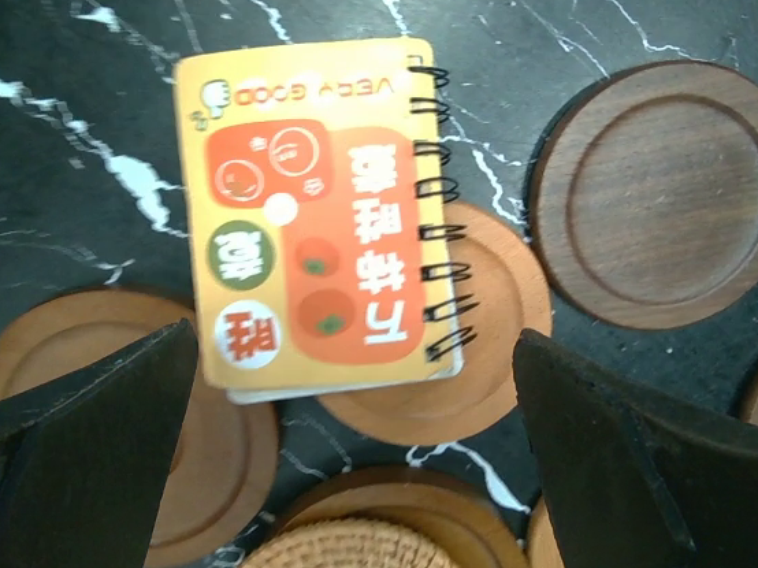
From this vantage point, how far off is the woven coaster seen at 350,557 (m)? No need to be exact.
0.19 m or so.
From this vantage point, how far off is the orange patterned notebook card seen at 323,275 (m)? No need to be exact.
0.17 m or so.
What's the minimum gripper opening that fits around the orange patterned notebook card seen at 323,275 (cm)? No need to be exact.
The orange patterned notebook card seen at 323,275: about 8 cm.
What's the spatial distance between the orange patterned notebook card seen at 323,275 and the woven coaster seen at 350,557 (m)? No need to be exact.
The distance is about 0.10 m.
